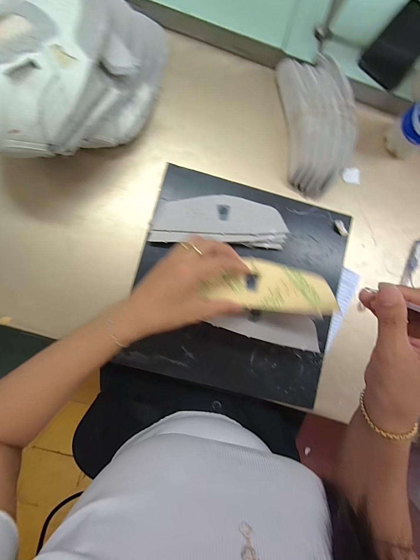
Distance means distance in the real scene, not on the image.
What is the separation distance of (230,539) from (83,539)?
99mm

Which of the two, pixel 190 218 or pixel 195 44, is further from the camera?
pixel 195 44

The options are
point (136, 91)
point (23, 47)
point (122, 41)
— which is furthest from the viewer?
point (136, 91)

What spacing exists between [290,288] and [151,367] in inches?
8.76

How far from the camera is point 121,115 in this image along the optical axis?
37.7 centimetres

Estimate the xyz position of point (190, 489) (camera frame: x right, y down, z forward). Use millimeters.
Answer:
(-16, 167, 215)

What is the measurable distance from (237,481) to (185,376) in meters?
0.173

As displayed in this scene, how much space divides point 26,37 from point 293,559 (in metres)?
0.527

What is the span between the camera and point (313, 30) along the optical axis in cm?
43.9

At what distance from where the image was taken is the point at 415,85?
43.9 cm

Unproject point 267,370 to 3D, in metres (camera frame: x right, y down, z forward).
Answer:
(0.084, 0.132, 0.397)

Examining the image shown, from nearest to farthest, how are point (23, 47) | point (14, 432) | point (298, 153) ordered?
point (14, 432) → point (23, 47) → point (298, 153)

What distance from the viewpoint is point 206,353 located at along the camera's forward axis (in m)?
0.391

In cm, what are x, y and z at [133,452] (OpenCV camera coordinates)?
(-7.1, 16.1, 25.1)

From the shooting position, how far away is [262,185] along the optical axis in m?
0.429

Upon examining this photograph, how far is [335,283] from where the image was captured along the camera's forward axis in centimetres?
41.0

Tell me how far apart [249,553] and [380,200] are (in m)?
0.496

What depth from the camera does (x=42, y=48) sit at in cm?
29.1

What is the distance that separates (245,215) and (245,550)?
34.4cm

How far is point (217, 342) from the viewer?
392mm

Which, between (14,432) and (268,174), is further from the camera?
(268,174)

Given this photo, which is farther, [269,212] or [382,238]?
[382,238]

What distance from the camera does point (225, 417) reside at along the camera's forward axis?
0.387 metres
